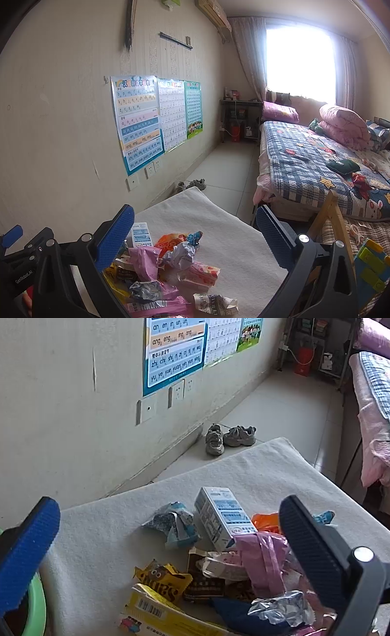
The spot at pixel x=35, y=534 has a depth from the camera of 8.6 cm.
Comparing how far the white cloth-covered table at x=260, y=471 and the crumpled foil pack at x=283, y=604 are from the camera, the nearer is the crumpled foil pack.
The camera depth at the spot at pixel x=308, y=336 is 218.5 cm.
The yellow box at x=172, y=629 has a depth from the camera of 26.8 cm.
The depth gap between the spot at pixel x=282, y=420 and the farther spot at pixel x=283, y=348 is 57.2 cm.
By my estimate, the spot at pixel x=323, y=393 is 207.4 cm from the camera.
